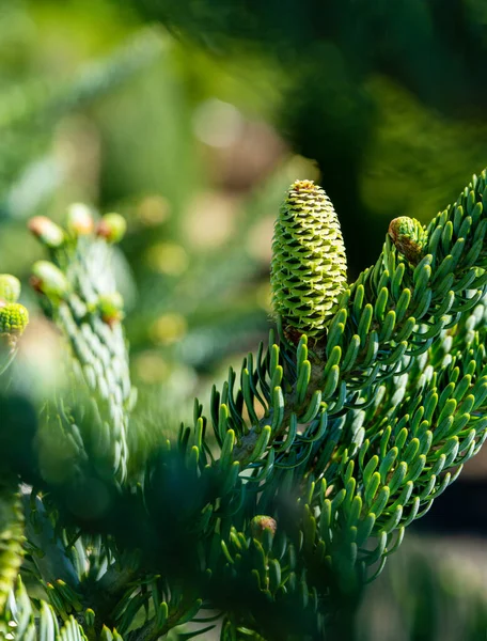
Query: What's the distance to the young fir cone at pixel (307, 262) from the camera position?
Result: 330 millimeters
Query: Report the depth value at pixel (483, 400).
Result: 341 millimeters
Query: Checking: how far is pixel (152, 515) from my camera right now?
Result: 268 millimeters
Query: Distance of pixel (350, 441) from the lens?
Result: 350 millimeters
